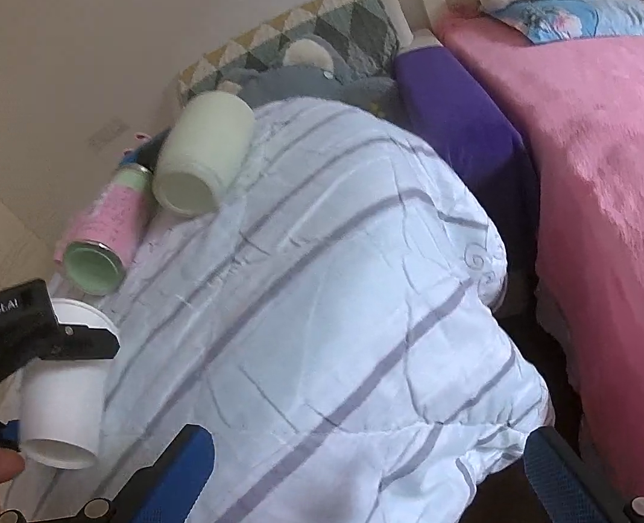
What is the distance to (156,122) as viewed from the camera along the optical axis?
131.3 centimetres

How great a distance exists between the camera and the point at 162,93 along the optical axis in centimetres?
122.6

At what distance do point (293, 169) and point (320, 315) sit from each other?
0.139 m

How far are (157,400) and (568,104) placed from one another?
2.005 feet

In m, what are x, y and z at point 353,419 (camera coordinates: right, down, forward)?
(0.013, 0.068, 0.151)

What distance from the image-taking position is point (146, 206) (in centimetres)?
35.3

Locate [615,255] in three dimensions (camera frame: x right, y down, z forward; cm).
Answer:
(28.9, -1.9, 28.8)

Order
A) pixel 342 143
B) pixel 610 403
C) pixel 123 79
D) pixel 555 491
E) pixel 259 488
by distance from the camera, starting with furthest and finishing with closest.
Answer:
pixel 123 79
pixel 610 403
pixel 342 143
pixel 259 488
pixel 555 491

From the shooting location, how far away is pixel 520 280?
0.604m

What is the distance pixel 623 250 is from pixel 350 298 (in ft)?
0.989

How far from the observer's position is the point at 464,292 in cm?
21.2

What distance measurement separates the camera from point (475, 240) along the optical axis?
0.360m

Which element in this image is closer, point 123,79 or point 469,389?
point 469,389

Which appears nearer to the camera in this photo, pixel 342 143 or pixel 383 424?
pixel 383 424

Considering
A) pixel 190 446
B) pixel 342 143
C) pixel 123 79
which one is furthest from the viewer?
pixel 123 79

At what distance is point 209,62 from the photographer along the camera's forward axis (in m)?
1.023

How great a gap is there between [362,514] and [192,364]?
0.112 m

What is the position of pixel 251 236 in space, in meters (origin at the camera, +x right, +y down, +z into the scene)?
(-0.044, -0.017, 0.233)

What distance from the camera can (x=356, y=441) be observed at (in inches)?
5.86

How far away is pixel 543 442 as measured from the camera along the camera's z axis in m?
0.081

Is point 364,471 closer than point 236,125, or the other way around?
point 364,471

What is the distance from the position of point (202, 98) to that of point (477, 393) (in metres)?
0.330

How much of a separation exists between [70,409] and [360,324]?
162 millimetres
